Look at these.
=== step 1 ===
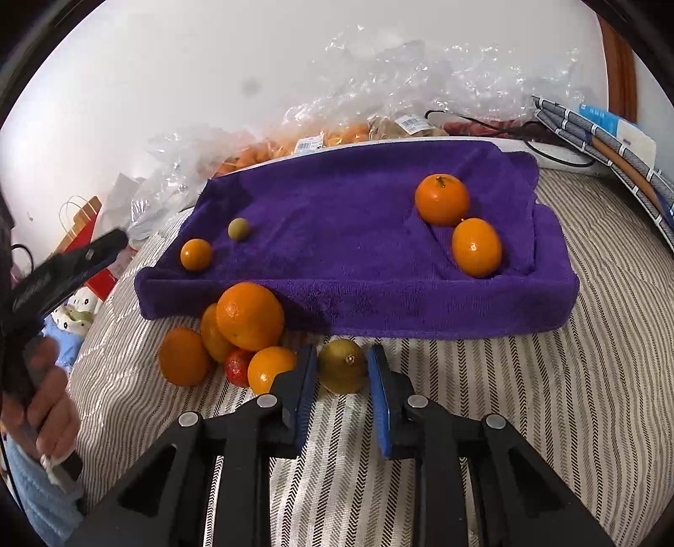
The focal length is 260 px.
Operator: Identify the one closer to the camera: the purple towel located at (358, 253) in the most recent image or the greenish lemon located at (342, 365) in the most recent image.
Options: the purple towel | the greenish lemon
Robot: the greenish lemon
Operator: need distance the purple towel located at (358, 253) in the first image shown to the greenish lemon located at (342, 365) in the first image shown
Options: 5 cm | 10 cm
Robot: 10 cm
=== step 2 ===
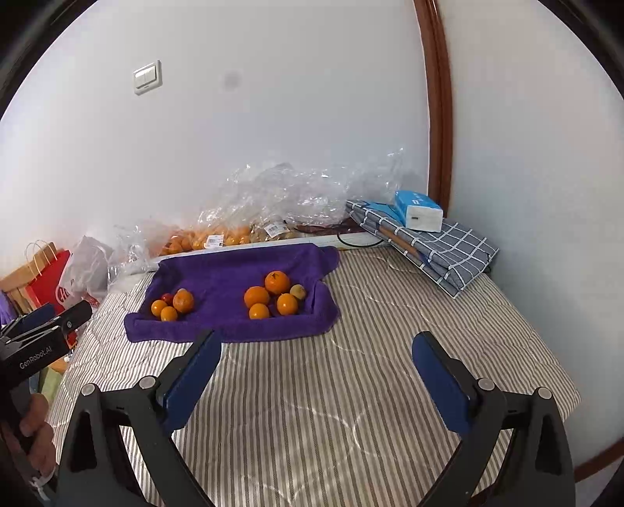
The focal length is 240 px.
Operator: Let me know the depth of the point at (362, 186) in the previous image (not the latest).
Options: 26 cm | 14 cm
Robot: 26 cm
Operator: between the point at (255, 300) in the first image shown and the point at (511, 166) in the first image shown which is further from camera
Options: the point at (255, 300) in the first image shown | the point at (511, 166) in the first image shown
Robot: the point at (511, 166) in the first image shown
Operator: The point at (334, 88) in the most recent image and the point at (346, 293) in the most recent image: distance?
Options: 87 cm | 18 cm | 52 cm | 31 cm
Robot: 52 cm
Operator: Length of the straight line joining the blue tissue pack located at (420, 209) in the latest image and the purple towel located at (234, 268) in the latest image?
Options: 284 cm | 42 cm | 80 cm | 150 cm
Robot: 42 cm
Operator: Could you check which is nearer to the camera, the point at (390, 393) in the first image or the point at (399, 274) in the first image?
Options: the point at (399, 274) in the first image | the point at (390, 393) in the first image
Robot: the point at (390, 393) in the first image
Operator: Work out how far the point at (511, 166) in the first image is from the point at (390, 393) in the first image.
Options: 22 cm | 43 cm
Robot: 22 cm
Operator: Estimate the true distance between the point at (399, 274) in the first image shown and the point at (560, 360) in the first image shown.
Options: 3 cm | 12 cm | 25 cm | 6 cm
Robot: 12 cm
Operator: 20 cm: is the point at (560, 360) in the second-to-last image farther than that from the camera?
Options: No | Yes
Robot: No
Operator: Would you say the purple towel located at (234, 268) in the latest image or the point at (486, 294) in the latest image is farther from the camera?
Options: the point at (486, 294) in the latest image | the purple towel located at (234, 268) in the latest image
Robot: the purple towel located at (234, 268) in the latest image
